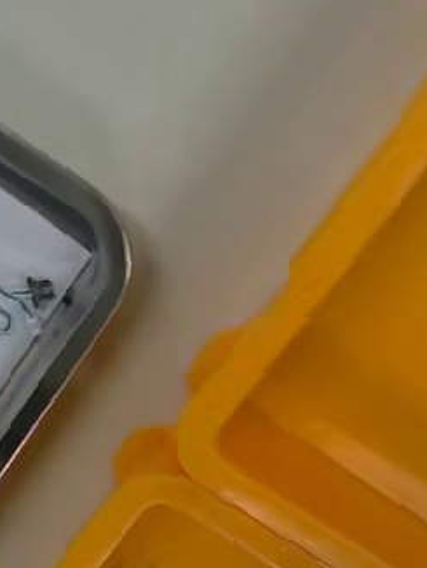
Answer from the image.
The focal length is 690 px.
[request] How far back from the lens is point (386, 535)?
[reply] About 31.6 centimetres
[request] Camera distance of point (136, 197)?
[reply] About 31.3 centimetres
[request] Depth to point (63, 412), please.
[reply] About 33.6 centimetres
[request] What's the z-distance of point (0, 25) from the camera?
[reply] About 29.1 centimetres
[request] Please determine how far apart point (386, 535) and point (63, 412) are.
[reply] About 16.2 centimetres
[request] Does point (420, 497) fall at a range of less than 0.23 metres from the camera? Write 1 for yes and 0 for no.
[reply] 0
